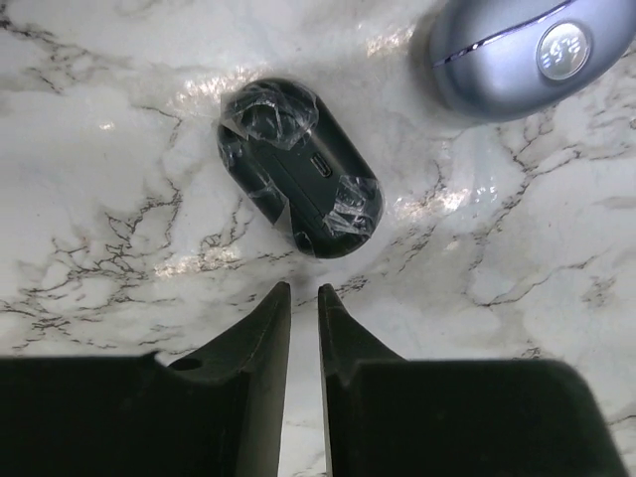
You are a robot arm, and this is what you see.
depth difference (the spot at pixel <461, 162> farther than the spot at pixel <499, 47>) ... 3.8 centimetres.
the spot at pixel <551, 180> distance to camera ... 15.6 centimetres.
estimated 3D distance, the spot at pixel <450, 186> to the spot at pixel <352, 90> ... 5.4 centimetres.
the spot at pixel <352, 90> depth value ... 14.0 centimetres.
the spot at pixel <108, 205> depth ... 14.9 centimetres.
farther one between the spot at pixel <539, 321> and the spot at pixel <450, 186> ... The spot at pixel <539, 321>.
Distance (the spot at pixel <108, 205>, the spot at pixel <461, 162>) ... 13.7 centimetres.
